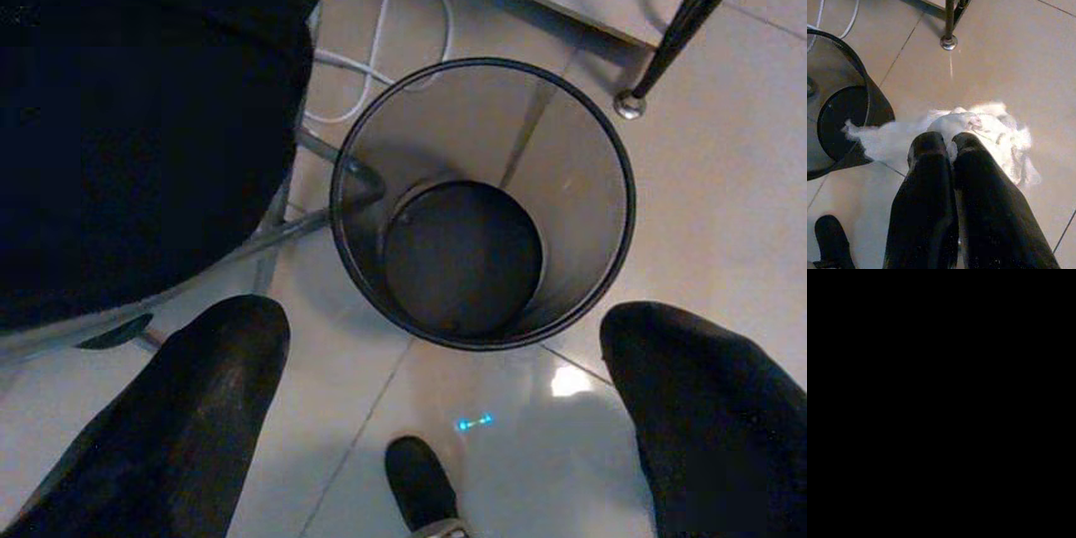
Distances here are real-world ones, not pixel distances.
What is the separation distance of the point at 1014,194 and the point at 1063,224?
0.662 metres

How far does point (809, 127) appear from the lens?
692 mm

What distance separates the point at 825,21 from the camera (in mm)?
728

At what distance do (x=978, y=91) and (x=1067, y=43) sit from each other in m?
0.269

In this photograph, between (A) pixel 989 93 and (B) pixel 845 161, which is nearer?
(B) pixel 845 161

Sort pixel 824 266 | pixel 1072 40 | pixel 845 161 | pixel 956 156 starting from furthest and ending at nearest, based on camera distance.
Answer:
pixel 1072 40 → pixel 824 266 → pixel 845 161 → pixel 956 156

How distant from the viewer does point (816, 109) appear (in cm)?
68.8

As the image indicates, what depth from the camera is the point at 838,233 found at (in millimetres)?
637

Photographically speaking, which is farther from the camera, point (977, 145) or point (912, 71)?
point (912, 71)

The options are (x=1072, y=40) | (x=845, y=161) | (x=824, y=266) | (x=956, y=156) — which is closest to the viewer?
(x=956, y=156)

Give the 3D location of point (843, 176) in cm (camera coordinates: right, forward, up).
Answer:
(-25.8, 67.1, -11.2)

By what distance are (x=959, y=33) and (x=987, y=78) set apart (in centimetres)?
14.6

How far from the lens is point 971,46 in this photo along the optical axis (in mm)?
696

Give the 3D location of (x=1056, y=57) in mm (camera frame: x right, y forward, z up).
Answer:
(300, 689, 203)

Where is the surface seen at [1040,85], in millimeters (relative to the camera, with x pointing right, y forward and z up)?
(256, 681, 126)

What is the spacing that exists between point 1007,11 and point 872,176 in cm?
57.2

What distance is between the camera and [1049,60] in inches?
27.10

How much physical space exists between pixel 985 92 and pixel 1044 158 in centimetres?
22.2

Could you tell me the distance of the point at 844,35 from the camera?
0.718 meters

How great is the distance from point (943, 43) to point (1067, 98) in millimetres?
352

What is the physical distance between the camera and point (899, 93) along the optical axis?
2.271ft

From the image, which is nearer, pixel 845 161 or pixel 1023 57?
pixel 845 161

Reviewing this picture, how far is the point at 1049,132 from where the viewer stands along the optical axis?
2.189ft
